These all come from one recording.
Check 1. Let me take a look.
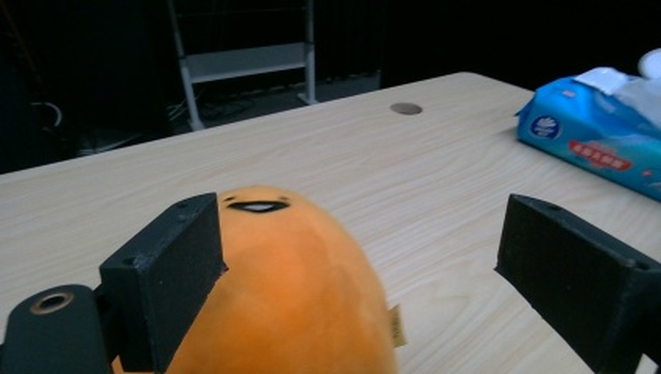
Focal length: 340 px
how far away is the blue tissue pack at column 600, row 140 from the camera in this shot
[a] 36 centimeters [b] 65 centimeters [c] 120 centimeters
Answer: a
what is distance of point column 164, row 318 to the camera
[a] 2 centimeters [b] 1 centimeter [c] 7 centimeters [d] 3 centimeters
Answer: c
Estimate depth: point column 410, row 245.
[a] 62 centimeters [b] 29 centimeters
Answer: b
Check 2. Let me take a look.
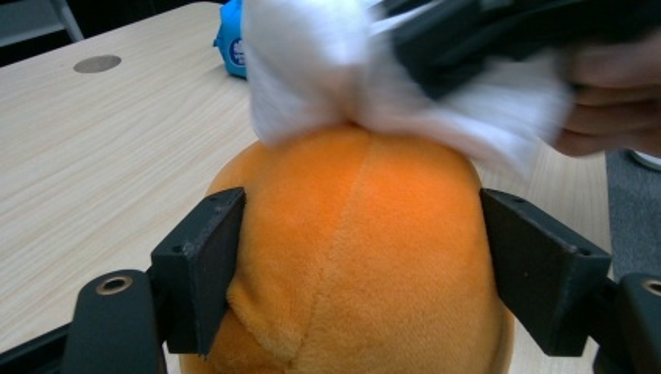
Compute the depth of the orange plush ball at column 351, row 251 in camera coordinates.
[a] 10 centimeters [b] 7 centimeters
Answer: b
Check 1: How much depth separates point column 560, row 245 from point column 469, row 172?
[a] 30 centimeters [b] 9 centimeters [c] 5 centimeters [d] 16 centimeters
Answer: a
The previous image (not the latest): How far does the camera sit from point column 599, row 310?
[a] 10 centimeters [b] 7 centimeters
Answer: b
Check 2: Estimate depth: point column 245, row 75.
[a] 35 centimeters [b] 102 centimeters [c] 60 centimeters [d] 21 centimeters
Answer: a
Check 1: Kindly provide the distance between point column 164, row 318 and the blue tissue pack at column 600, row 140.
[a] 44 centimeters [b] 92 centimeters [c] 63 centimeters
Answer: a
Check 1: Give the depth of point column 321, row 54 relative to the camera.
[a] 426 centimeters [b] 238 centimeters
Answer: b
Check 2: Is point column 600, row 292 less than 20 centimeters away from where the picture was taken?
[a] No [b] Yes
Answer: b
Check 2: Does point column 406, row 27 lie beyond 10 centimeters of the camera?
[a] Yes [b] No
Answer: b
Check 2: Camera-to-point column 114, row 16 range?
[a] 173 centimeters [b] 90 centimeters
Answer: a
